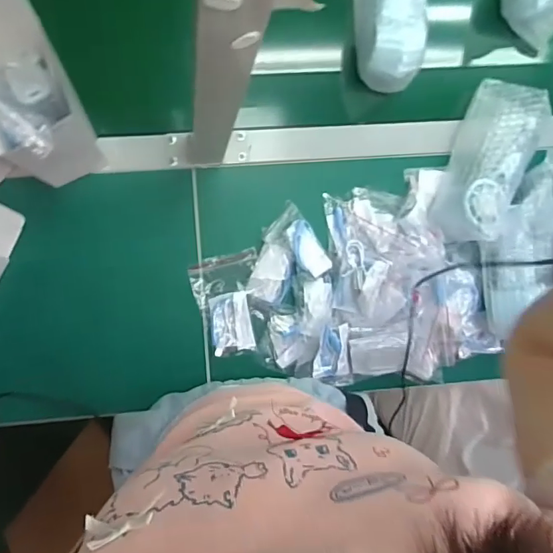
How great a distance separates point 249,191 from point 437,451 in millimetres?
908

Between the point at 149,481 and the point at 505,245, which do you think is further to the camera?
the point at 505,245

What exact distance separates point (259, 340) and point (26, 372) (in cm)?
30.8

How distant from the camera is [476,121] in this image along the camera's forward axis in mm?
610

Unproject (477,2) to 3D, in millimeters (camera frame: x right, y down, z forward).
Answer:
(268, -368, 689)

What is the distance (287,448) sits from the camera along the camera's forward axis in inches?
10.93

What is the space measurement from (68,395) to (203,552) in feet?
1.59

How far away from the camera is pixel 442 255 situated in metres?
0.60

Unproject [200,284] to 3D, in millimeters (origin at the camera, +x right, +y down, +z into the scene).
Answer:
(-95, 10, 580)

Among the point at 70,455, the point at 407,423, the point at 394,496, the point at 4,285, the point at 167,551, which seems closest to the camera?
the point at 167,551

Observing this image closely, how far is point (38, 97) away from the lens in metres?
0.40

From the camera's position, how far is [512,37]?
66.8 centimetres

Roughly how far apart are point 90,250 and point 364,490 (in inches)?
20.45

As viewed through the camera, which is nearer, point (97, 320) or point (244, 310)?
point (244, 310)

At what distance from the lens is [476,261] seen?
0.61 meters

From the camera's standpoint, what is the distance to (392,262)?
1.906 ft

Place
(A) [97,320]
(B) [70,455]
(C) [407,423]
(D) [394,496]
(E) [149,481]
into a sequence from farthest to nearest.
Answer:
(C) [407,423], (B) [70,455], (A) [97,320], (E) [149,481], (D) [394,496]

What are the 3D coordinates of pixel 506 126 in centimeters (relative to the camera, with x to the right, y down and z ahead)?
(26.6, -17.4, 59.3)

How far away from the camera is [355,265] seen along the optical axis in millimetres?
586

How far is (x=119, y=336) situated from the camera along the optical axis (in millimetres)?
665

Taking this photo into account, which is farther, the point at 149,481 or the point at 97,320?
the point at 97,320

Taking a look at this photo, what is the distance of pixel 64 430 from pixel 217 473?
4.995 ft

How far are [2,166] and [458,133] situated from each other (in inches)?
21.71
